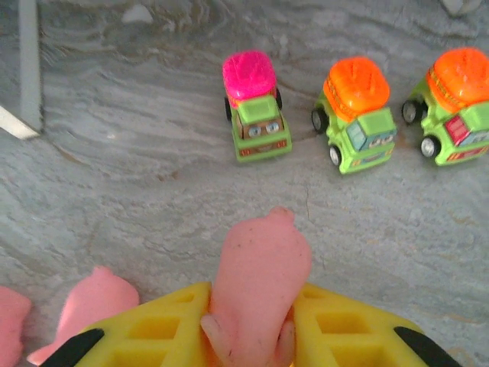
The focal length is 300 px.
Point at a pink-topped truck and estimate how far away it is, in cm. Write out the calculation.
Location: (254, 99)
Opposite edges: (240, 52), (266, 158)
Apparent size = √((266 - 240)² + (158 - 52)²) = 109 px
Actual size ≈ 5.5 cm
Distance = focal length · actual size / apparent size = 300 · 5.5 / 109 = 15.1 cm
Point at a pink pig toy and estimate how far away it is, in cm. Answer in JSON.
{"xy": [16, 305], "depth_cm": 13.2}
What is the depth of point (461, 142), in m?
0.142
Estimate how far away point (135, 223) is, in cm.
15.6
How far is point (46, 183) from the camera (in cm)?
16.5
